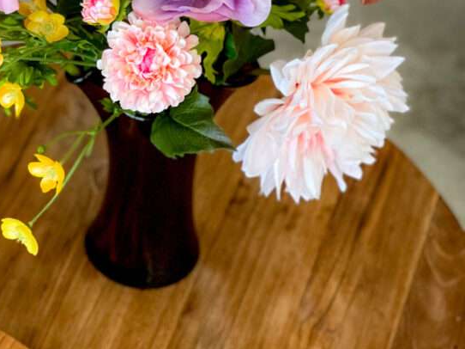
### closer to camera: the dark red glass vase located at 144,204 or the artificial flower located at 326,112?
the artificial flower

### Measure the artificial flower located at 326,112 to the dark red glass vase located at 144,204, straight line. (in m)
0.294 m

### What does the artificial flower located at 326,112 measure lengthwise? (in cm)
17.0 cm

